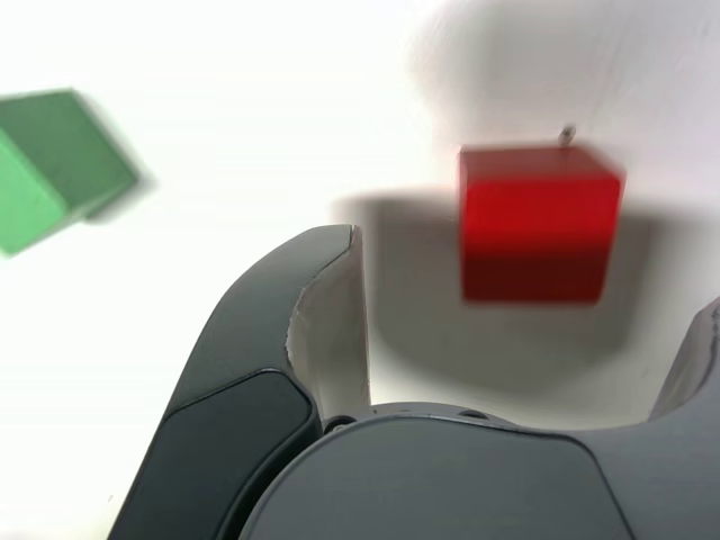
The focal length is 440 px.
1. What would you say the width of the red cube at pixel (538, 207) is? Round it.
4 cm.
2. Which is at less depth: the red cube at pixel (538, 207) or the green cube at pixel (63, 169)?
The red cube.
